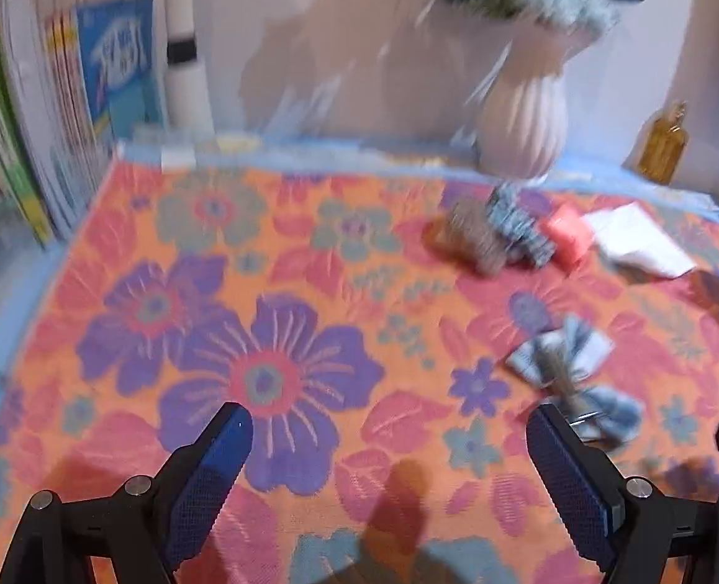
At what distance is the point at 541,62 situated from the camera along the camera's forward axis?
26.9 cm

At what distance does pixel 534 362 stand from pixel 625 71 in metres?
0.442

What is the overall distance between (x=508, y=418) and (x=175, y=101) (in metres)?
0.399

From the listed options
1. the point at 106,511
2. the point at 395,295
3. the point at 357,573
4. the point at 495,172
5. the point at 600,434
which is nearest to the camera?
the point at 106,511

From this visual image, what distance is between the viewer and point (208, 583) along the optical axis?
4.30 inches

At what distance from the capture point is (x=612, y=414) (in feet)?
0.496

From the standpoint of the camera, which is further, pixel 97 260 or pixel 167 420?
pixel 97 260

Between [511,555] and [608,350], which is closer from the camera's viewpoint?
[511,555]

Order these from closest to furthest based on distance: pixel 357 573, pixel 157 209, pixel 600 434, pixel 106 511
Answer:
1. pixel 106 511
2. pixel 357 573
3. pixel 600 434
4. pixel 157 209

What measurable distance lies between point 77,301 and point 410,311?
22.6 cm

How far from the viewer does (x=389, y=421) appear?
168 millimetres

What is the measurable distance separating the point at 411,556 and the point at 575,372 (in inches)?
4.87

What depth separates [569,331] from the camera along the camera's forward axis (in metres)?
0.190

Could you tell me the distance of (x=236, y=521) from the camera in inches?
5.15

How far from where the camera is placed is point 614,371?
187mm

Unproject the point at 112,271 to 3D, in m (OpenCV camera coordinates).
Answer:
(-0.180, -0.016, 0.235)

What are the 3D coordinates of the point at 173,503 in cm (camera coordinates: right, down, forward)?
(-4.0, 4.4, 6.4)

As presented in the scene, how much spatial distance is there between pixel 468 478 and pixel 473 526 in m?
0.023

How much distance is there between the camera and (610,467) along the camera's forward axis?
6.8 centimetres

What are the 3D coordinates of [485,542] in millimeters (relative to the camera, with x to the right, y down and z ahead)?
(50, 103, 126)

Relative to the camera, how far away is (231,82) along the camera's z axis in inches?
15.02

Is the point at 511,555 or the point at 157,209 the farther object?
the point at 157,209

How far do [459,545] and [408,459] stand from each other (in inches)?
1.79
